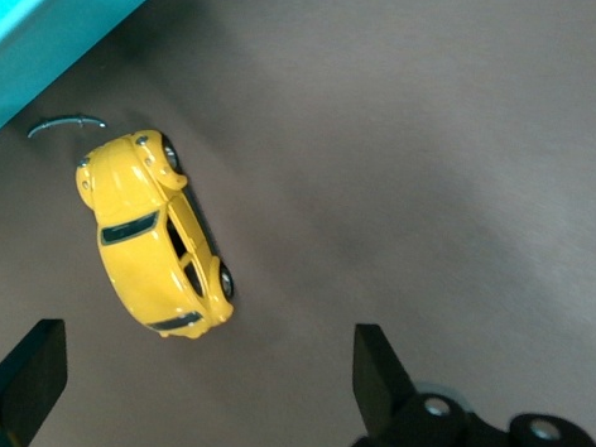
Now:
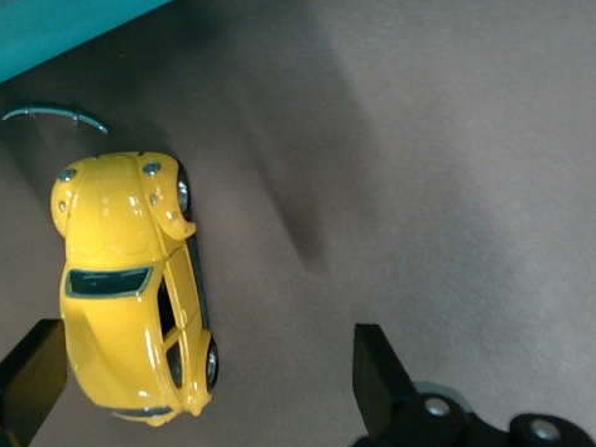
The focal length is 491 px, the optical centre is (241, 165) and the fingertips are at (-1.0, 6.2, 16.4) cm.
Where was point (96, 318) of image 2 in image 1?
[126, 255]
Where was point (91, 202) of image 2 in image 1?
[105, 176]
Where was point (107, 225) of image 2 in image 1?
[120, 189]
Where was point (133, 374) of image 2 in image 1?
[163, 293]
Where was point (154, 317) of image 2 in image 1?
[167, 244]
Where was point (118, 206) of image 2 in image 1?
[124, 173]
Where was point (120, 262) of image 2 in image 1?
[135, 212]
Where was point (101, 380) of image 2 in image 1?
[142, 304]
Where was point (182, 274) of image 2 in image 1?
[184, 214]
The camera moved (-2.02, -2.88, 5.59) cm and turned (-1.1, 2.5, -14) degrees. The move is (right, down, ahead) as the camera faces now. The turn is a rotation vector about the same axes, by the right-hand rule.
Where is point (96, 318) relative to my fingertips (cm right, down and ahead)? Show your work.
Same point in image 1: (126, 255)
Lens distortion: small
With the camera's turn undone = (126, 255) rotated by (1.1, -2.5, 14) degrees = (86, 213)
Parallax in y = 213 − 318 = -105 px
Pixels from centre = 213 − 165 = 48 px
Depth = (focal length × move down − pixels from centre × move ahead) / parallax = (491 × (-2.88) − 48 × 5.59) / (-105) = (-1414.08 − 268.32) / (-105) = -1682.4 / (-105) = 16.0 cm
Right of the camera = (x − centre x) × depth / focal length = (96 − 241) × 16.0 / 491 = -4.7 cm
Down from the camera = (y − centre y) × depth / focal length = (318 − 165) × 16.0 / 491 = 5.0 cm
Offset = (right, down, depth) − fingertips = (-4.7, 5.0, 16.0) − (-1.0, 6.2, 16.4) = (-3.7, -1.2, -0.4) cm
Between the fingers? maybe
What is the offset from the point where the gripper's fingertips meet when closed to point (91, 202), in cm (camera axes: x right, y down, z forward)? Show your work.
Same point in image 1: (105, 176)
Lens distortion: small
With the camera's turn undone = (105, 176) rotated by (1.1, -2.5, 14) degrees = (84, 130)
Parallax in y = 130 − 202 = -72 px
Pixels from centre = 130 − 165 = -35 px
Depth = (focal length × move down − pixels from centre × move ahead) / parallax = (491 × (-2.88) − (-35) × 5.59) / (-72) = (-1414.08 − (-195.65)) / (-72) = -1218.43 / (-72) = 16.9 cm
Right of the camera = (x − centre x) × depth / focal length = (91 − 241) × 16.9 / 491 = -5.2 cm
Down from the camera = (y − centre y) × depth / focal length = (202 − 165) × 16.9 / 491 = 1.3 cm
Offset = (right, down, depth) − fingertips = (-5.2, 1.3, 16.9) − (-1.0, 6.2, 16.4) = (-4.2, -4.9, 0.5) cm
Between the fingers? no
